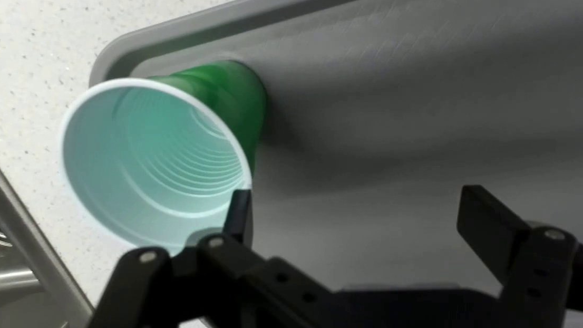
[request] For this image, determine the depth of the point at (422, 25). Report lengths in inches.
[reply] 9 inches.
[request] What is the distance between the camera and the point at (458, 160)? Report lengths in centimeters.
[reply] 27 centimeters.
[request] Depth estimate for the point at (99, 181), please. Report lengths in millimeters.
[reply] 196 millimeters.
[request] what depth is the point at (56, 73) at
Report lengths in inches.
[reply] 11 inches.
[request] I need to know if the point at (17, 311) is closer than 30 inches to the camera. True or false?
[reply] True.
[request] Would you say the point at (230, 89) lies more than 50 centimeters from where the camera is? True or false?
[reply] False.
